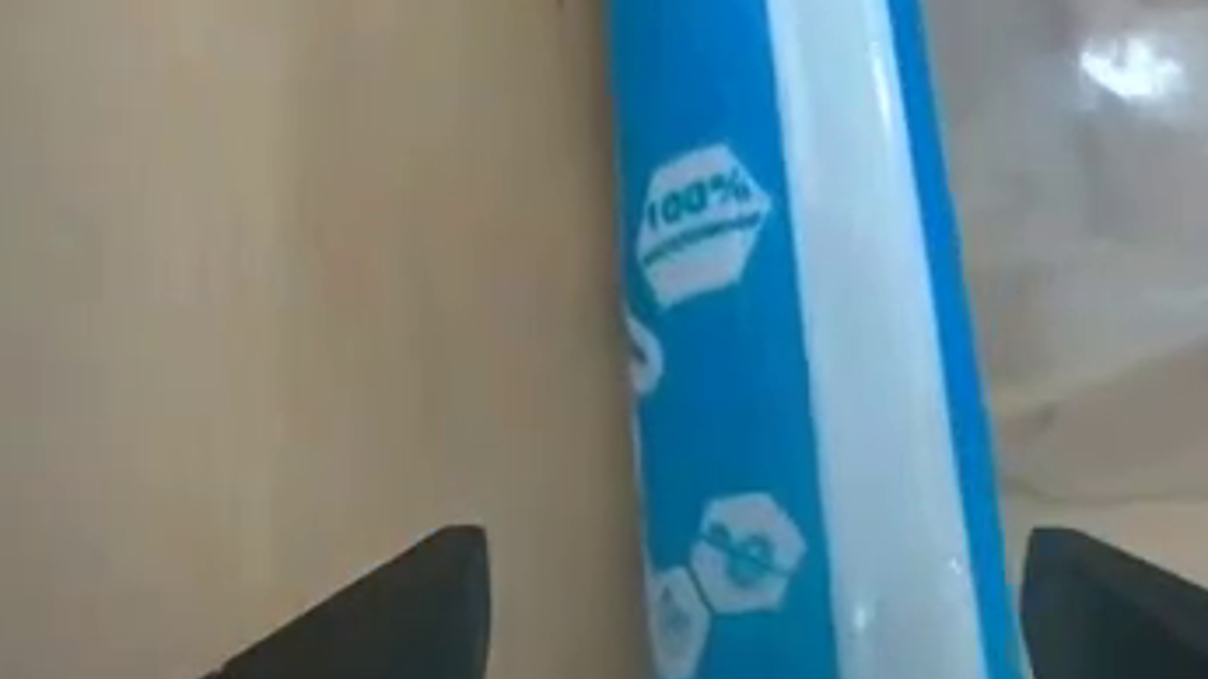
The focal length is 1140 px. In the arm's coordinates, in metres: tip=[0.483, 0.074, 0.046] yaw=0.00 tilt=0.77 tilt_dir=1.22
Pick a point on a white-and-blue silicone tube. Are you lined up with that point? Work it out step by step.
White-and-blue silicone tube: pixel (810, 411)
Spot straight below the gripper: (675, 610)
Error right in the picture ≈ 0.012 m
Error up in the picture ≈ 0.021 m
Picture right, in the arm's axes = (cos(yaw), sin(yaw)) = (cos(0.00), sin(0.00)) = (1.000, 0.000)
Picture up, in the arm's axes = (-sin(yaw), cos(yaw)) = (0.000, 1.000)
Move = error right · picture right + error up · picture up = 0.012 · (1.000, 0.000) + 0.021 · (0.000, 1.000) = (0.012, 0.021) m
New position = tip + move = (0.483, 0.074) + (0.012, 0.021) = (0.495, 0.095) m
Length of the move = √(0.012² + 0.021²) = 0.024 m
Lined up (within 0.02 m)? 0.024 ≥ 0.02, so no
